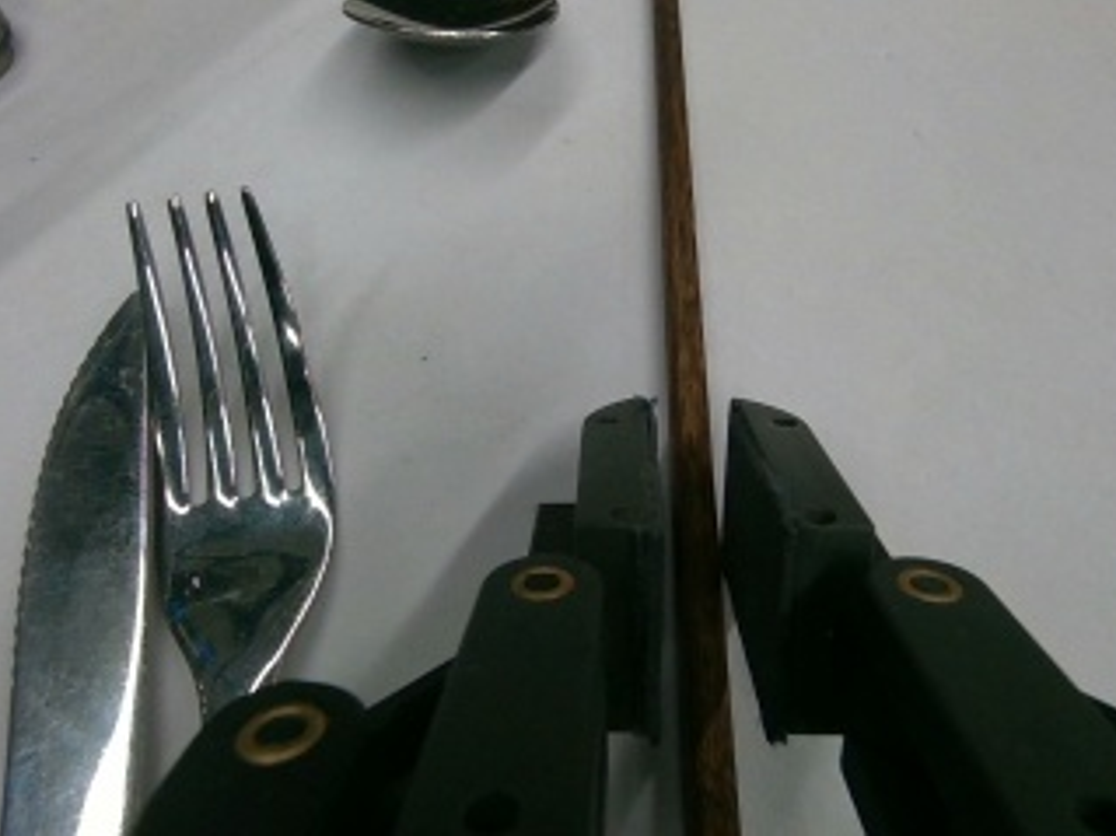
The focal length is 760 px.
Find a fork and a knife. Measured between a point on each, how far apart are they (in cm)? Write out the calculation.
Fork: at (243, 547), depth ≈ 10.1 cm
Knife: at (85, 575), depth ≈ 9.5 cm
Difference in the image plane ≈ 1.7 cm
Depth difference = 10.1 - 9.5 = 0.6 cm
Straight-line distance = sqrt(difference in the image plane^2 + depth difference^2) = sqrt(1.7^2 + 0.6^2) = 1.8 cm
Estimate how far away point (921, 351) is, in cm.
12.8
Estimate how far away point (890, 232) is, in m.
0.14
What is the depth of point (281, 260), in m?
0.12
